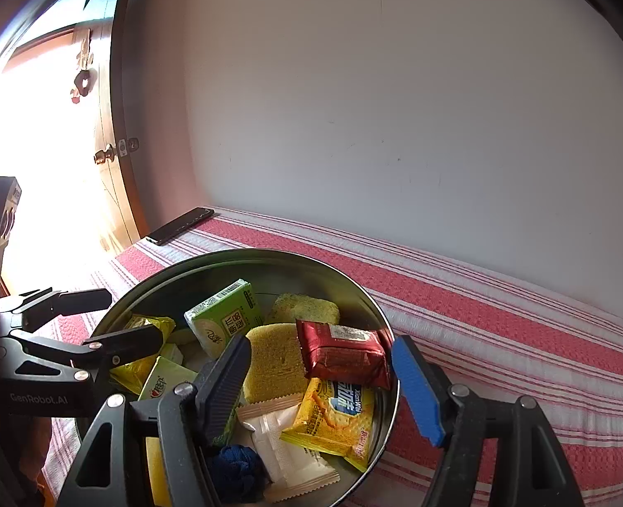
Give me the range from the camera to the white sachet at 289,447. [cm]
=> about 12.3 centimetres
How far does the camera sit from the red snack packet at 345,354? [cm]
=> about 14.9 centimetres
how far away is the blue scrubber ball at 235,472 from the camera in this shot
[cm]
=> about 10.2 centimetres
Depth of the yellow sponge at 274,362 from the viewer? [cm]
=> about 16.8 centimetres
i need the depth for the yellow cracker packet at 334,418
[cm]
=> about 13.2 centimetres
